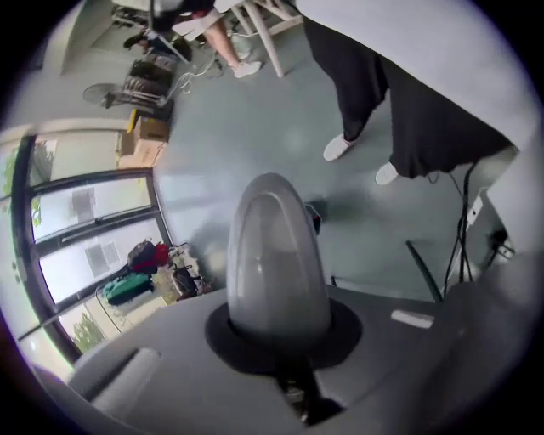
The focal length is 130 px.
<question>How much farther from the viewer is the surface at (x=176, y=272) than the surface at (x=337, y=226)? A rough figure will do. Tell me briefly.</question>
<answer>Roughly 0.7 m farther from the camera.</answer>
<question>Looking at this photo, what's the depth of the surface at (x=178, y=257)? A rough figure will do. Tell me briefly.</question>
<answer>I'd say 1.7 m.</answer>
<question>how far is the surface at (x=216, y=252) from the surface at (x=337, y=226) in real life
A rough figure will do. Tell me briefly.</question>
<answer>It comes to 1.4 m.</answer>
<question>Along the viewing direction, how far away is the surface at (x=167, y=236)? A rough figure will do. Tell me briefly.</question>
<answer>Depth: 2.0 m.</answer>
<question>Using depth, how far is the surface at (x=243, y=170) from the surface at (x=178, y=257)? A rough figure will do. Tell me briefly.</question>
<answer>Close to 1.7 m.</answer>
